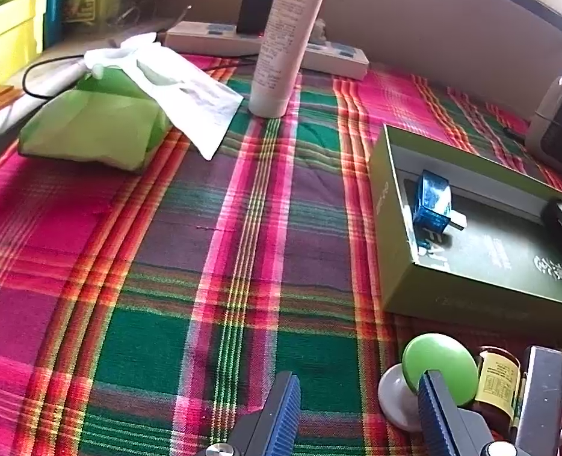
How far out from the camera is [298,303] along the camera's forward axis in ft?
0.567

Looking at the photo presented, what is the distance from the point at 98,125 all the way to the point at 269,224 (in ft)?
0.403

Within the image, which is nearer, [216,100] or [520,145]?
[216,100]

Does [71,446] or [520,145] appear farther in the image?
[520,145]

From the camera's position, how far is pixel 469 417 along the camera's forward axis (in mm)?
78

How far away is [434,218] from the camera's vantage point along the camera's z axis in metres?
0.224

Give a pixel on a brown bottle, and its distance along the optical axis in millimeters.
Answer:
[499, 388], 117 millimeters

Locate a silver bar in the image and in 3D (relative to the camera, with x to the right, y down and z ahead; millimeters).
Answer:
(541,400), at (108, 71, 114)

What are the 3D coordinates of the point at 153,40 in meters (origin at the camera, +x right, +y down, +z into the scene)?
(-0.115, -0.161, 0.276)

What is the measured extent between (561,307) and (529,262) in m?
0.085

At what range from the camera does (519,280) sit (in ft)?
0.697

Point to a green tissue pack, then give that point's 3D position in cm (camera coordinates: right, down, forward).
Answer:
(99, 118), at (-11.0, -6.8, 19.8)

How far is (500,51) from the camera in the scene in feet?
1.658

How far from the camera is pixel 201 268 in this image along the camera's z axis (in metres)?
0.180

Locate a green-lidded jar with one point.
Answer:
(439, 367)

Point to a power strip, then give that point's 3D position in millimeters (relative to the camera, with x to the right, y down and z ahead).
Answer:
(215, 40), at (-88, -229, 408)

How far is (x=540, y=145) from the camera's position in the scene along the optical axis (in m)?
0.398

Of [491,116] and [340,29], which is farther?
[340,29]

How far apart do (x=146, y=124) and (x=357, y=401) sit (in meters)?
0.188

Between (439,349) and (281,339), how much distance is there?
0.223 feet

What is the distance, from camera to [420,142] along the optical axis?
0.863 feet

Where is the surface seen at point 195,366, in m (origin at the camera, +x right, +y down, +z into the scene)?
(-0.037, 0.055, 0.142)
